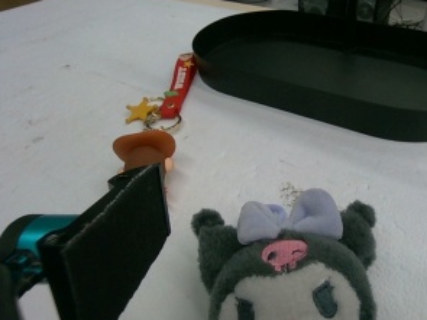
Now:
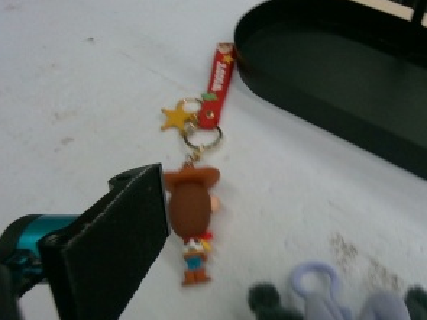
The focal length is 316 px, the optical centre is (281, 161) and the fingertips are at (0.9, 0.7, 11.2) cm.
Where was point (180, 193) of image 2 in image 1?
[133, 157]
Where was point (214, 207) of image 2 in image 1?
[168, 168]
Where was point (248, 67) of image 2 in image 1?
[207, 67]
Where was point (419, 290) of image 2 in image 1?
[358, 203]
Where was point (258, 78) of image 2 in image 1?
[217, 77]
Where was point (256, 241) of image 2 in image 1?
[210, 195]
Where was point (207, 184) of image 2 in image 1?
[164, 150]
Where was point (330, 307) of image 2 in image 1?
[265, 212]
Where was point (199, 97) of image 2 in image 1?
[162, 95]
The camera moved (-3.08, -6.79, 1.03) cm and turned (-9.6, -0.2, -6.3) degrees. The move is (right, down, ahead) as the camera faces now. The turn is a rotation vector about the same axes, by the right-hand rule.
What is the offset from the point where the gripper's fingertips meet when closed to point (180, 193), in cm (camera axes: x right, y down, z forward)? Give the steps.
Match in image 1: (133, 157)
Lens distortion: small
Corrected for the turn = (133, 157) rotated by (9.6, 0.2, 6.3) degrees = (136, 87)
Disparity in y = 87 - 193 = -106 px
Pixels from centre = 87 - 161 = -74 px
Depth = (focal length * move down - pixels from centre * move ahead) / disparity = (316 * (-6.79) - (-74) * 1.03) / (-106) = (-2145.64 - (-76.22)) / (-106) = -2069.42 / (-106) = 19.5 cm
Right of the camera = (x - centre x) * depth / focal length = (180 - 281) * 19.5 / 316 = -6.2 cm
Down from the camera = (y - centre y) * depth / focal length = (193 - 161) * 19.5 / 316 = 2.0 cm
Offset = (right, down, depth) - fingertips = (-6.2, 2.0, 19.5) - (0.9, 0.7, 11.2) = (-7.1, 1.3, 8.3) cm
Between the fingers? no
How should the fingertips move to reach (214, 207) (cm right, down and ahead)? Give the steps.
Match in image 1: (168, 168)
Lens distortion: small
Corrected for the turn = (168, 168) rotated by (9.6, 0.2, 6.3) degrees = (171, 102)
Disparity in y = 102 - 207 = -105 px
Pixels from centre = 102 - 161 = -59 px
Depth = (focal length * move down - pixels from centre * move ahead) / disparity = (316 * (-6.79) - (-59) * 1.03) / (-105) = (-2145.64 - (-60.77)) / (-105) = -2084.87 / (-105) = 19.9 cm
Right of the camera = (x - centre x) * depth / focal length = (214 - 281) * 19.9 / 316 = -4.2 cm
Down from the camera = (y - centre y) * depth / focal length = (207 - 161) * 19.9 / 316 = 2.9 cm
Offset = (right, down, depth) - fingertips = (-4.2, 2.9, 19.9) - (0.9, 0.7, 11.2) = (-5.1, 2.2, 8.7) cm
Between the fingers? no
